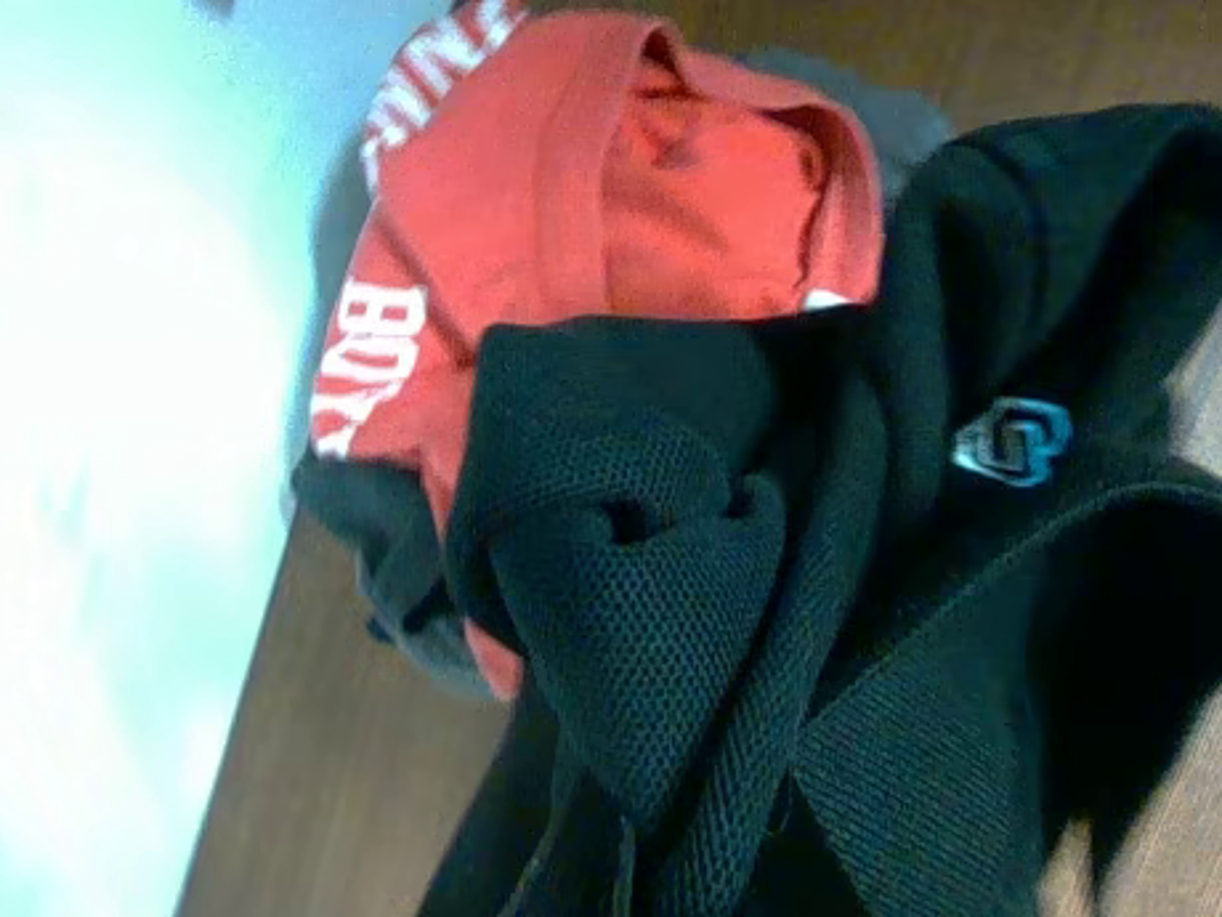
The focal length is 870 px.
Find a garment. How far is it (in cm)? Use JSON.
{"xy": [670, 198], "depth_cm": 30.8}
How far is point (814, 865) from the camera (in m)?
0.066
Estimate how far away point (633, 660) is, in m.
0.085
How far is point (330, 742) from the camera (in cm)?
48.2
